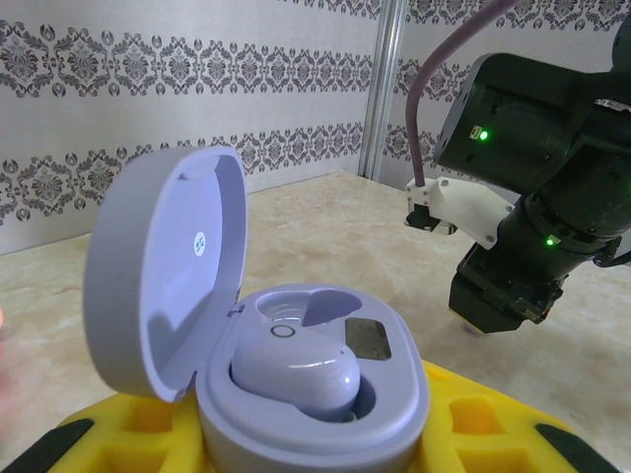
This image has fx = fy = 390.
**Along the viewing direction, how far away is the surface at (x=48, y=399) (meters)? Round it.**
0.27 m

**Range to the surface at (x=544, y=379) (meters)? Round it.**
0.33 m

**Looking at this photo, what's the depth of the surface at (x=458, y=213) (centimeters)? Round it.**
29 cm

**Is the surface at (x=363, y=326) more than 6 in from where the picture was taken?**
no

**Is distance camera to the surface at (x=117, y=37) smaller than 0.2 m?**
no

